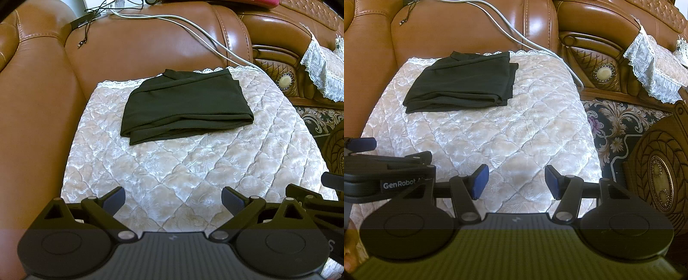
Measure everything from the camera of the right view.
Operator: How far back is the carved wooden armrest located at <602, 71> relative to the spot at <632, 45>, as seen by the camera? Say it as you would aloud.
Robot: sixteen centimetres
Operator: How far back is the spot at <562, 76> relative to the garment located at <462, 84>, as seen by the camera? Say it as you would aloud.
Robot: six centimetres
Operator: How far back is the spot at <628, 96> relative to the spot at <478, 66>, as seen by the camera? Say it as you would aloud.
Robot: forty-six centimetres
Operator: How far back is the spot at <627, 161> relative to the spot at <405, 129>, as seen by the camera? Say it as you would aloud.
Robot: thirty-three centimetres
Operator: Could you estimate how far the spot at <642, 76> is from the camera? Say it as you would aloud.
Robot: fifty-nine centimetres
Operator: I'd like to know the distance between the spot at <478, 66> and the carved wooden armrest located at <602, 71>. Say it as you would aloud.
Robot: sixty-one centimetres
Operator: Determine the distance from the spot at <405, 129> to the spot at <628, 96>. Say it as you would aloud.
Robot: one hundred five centimetres
